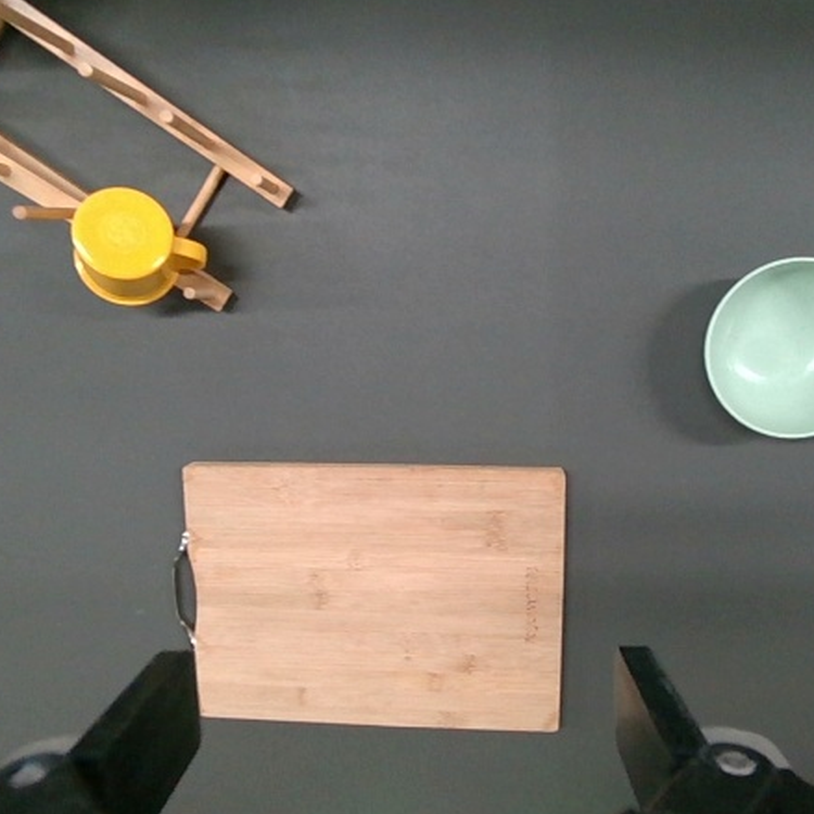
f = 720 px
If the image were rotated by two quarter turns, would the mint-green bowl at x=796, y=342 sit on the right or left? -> left
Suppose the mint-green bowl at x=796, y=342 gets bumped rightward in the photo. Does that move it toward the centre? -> no
